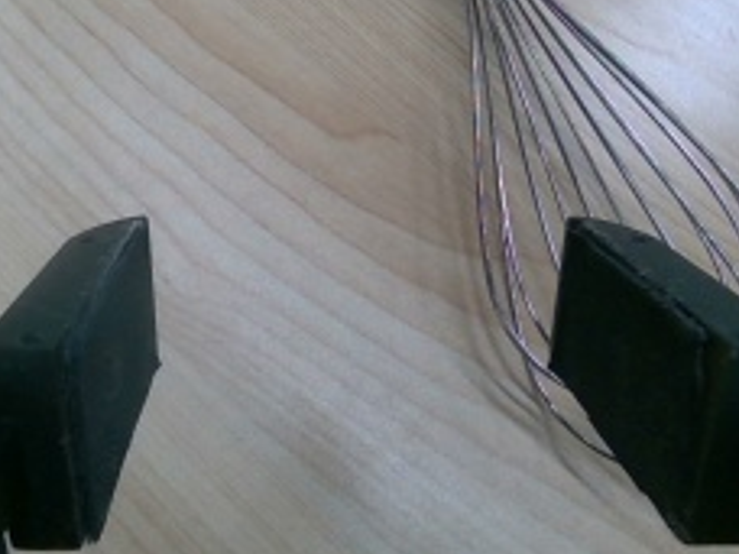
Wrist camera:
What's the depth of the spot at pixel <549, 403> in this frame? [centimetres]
18.4
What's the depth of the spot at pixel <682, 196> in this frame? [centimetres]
21.8
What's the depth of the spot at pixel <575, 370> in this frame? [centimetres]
10.3
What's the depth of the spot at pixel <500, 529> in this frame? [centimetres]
17.1
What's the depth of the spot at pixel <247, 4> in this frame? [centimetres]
20.2
